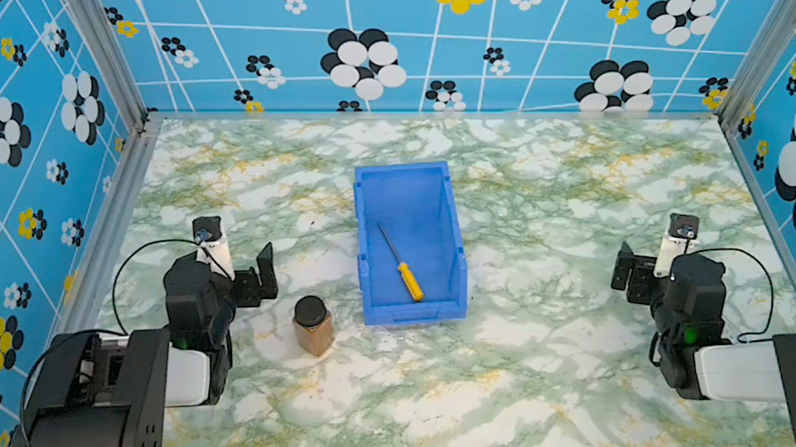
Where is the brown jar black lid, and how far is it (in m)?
(313, 322), 0.847 m
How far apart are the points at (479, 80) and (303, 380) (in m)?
0.648
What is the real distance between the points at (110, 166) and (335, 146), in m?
0.437
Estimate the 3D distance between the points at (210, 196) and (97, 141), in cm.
23.9
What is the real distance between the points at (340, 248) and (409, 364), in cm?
22.8
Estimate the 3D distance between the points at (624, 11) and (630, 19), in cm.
2.4
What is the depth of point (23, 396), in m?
0.440
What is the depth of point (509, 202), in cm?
109.4
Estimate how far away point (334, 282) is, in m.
1.000
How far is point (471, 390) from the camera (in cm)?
88.6
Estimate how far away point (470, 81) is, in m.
1.211
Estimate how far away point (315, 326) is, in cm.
85.7
